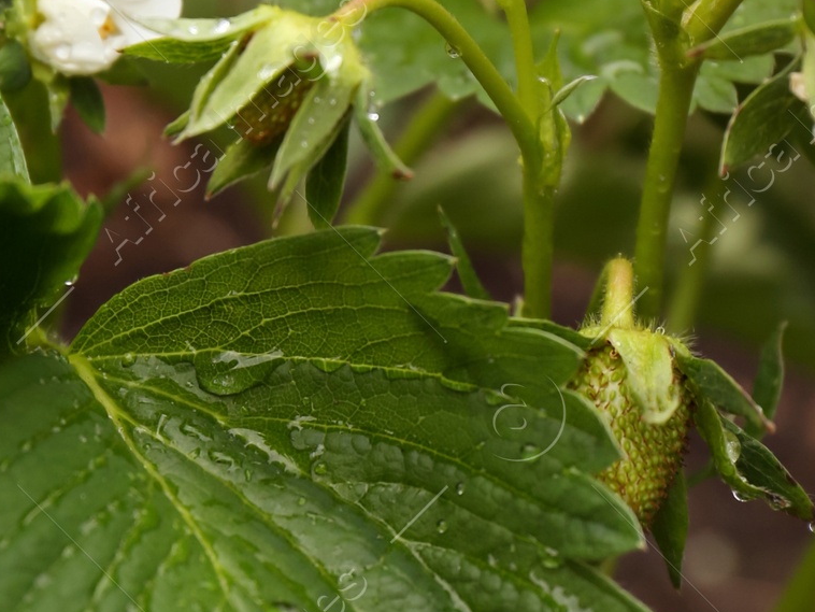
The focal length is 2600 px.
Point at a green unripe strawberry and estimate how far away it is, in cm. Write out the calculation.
Location: (632, 431)
Edges: (594, 343), (662, 501)
Apparent span = sqrt((662 - 594)^2 + (501 - 343)^2) = 172 px
Actual span: about 1.2 cm
Distance = focal length * actual span / apparent span = 2600 * 1.2 / 172 = 18.1 cm
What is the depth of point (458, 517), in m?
0.19
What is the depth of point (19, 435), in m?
0.19
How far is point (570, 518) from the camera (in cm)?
18.3
